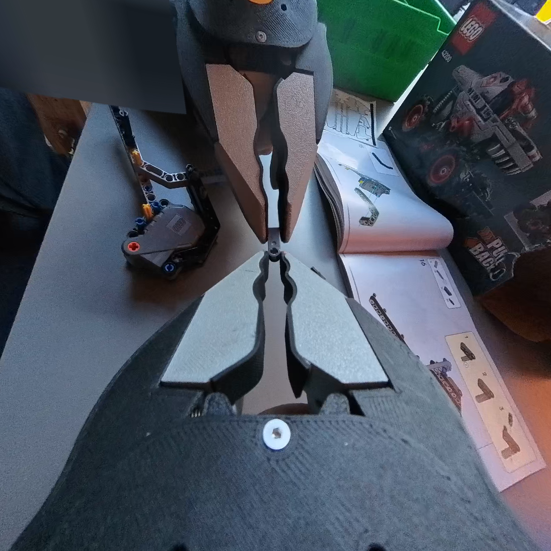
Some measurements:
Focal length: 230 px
Guess how far the spot at (7, 324) is from the lens.
~160mm
Tell me the distance between the camera and the spot at (493, 205).
~223mm
Compare the depth of the spot at (351, 370) and the spot at (478, 316). Which is farther?
The spot at (478, 316)
Checking: how far is the spot at (411, 22) from my camera right now?
~296mm
I need the actual distance from the spot at (478, 316) to the spot at (423, 269), not the on-screen one.
~73mm
is the camera less than 420mm away from the spot at (423, 269)
Yes
What's the distance from my viewpoint to the spot at (97, 272)?
~160mm
Work out how far the spot at (97, 272) is from the spot at (351, 370).
~175mm
